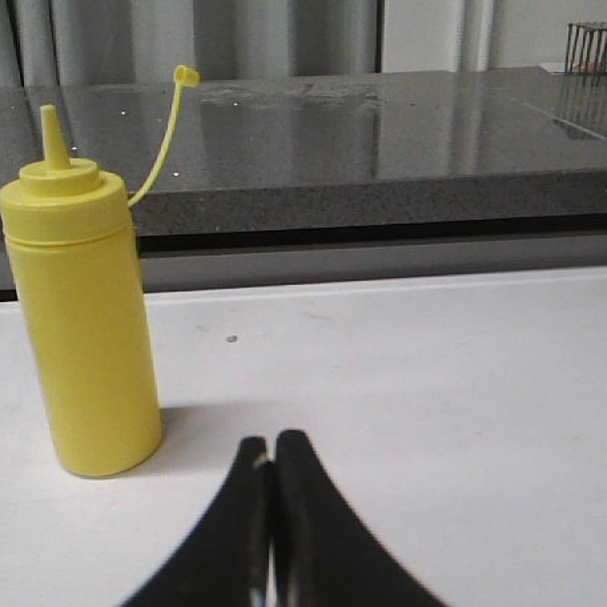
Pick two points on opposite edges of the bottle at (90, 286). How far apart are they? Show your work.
Physical size ≈ 5.9 cm
Edge pixels: (21, 301), (140, 277)
Size in pixels = √((140 − 21)² + (301 − 277)²) = 121 px
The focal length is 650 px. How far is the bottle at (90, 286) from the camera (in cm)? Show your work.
Distance = focal length × physical size ÷ size in pixels = 650 × 5.9 ÷ 121 = 31.7 cm
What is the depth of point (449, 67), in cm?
112.2
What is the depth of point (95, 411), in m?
0.359
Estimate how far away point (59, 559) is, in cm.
33.1
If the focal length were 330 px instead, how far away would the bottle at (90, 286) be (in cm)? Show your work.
Distance = focal length × physical size ÷ size in pixels = 330 × 5.9 ÷ 121 = 16.1 cm
